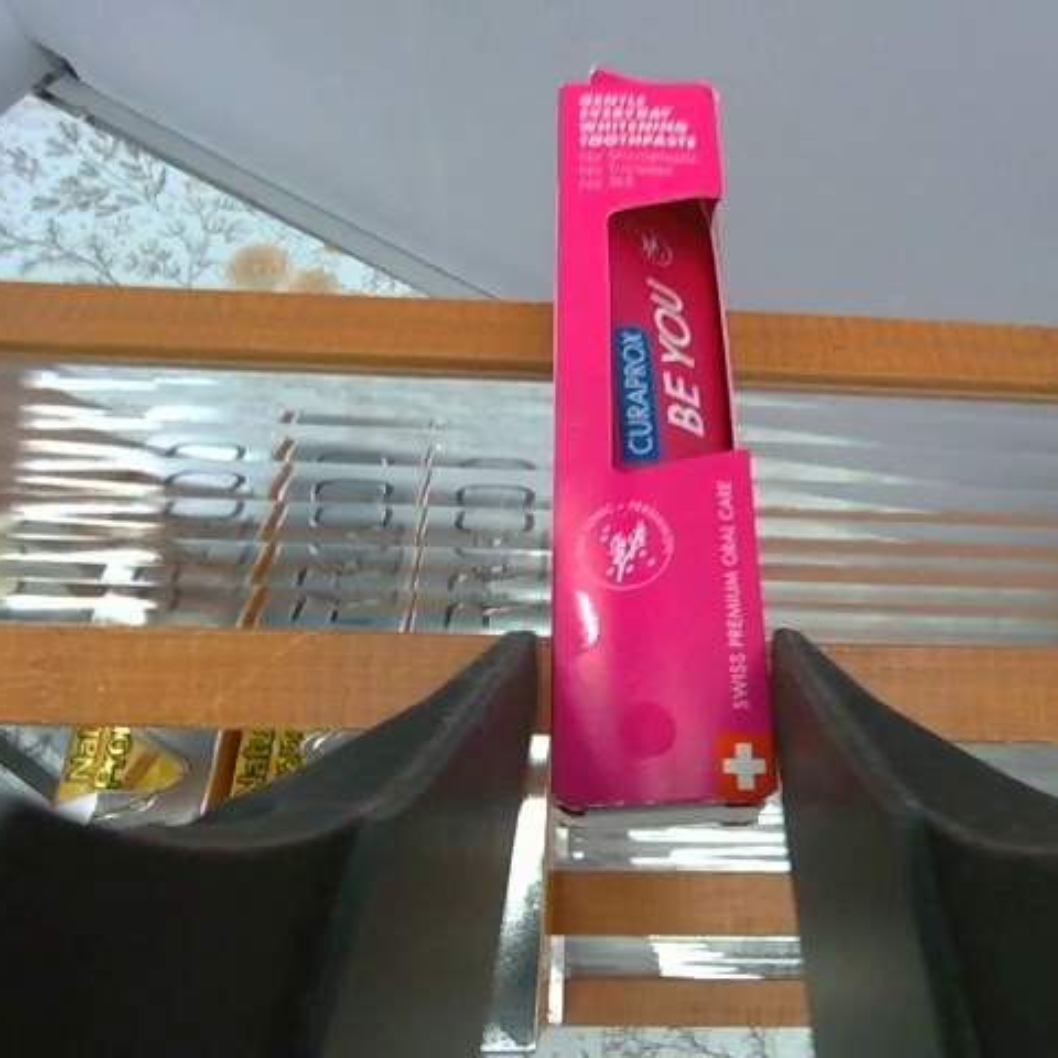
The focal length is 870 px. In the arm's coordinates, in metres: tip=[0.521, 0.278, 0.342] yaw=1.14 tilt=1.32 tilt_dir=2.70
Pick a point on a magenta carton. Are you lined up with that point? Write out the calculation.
Magenta carton: pixel (662, 710)
Where the gripper would land if it went straight down: (651, 650)
Offset right in the image ≈ 0.001 m
Offset up in the image ≈ -0.013 m
Image right, in the arm's axes = (cos(yaw), sin(yaw)) = (cos(1.14), sin(1.14)) = (0.418, 0.909)
Image up, in the arm's axes = (-sin(yaw), cos(yaw)) = (-0.909, 0.418)
Move = offset right × image right + offset up × image up = 0.001 × (0.418, 0.909) + (-0.013) × (-0.909, 0.418) = (0.012, -0.005) m
Target = tip + move = (0.521, 0.278) + (0.012, -0.005) = (0.533, 0.273) m
Distance to move = √(0.012² + (-0.005)²) = 0.013 m
Lined up (within 0.02 m)? 0.013 < 0.02, so yes
